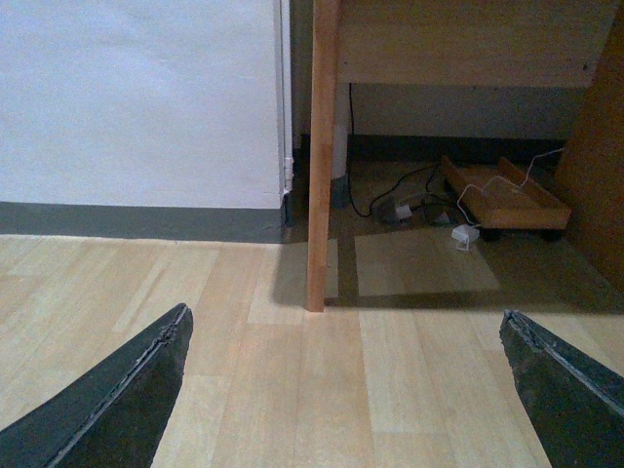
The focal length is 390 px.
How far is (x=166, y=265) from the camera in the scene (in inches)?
39.68

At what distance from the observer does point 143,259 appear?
102.5cm

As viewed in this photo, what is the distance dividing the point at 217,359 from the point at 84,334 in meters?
0.298

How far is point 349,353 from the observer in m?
0.781

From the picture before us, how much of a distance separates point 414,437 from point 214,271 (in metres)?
0.605

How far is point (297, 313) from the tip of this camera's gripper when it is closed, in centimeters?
79.2

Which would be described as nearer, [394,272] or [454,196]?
[394,272]

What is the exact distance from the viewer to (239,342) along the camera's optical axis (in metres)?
0.806

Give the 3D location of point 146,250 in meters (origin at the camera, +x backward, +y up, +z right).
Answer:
(-1.061, -0.029, -0.450)

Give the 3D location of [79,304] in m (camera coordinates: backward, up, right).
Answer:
(-0.885, -0.149, -0.532)

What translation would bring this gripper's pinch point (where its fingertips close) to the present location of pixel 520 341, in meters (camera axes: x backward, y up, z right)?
(0.009, -0.003, 0.041)

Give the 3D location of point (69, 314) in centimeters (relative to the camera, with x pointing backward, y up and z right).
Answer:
(-85.9, -16.7, -53.8)

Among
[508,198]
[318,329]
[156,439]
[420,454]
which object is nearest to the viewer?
[156,439]

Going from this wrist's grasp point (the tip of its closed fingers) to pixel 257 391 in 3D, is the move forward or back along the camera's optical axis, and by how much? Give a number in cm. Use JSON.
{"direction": "forward", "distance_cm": 60.2}

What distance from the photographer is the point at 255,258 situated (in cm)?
104.3

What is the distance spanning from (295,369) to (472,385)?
328mm

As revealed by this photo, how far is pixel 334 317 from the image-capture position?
34.30 inches

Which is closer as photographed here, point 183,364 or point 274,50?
point 183,364

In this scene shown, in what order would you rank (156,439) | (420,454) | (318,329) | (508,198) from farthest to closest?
(508,198), (318,329), (420,454), (156,439)

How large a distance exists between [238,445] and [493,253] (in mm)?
830

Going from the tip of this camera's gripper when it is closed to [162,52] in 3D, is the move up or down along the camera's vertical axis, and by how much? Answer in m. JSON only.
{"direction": "up", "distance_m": 0.431}

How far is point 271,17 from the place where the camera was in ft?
2.723

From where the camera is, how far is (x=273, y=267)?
1017mm

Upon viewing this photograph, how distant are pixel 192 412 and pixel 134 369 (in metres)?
0.671

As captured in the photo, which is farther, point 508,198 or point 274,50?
point 508,198

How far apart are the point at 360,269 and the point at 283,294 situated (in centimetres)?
22.1

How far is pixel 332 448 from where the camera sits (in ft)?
2.007
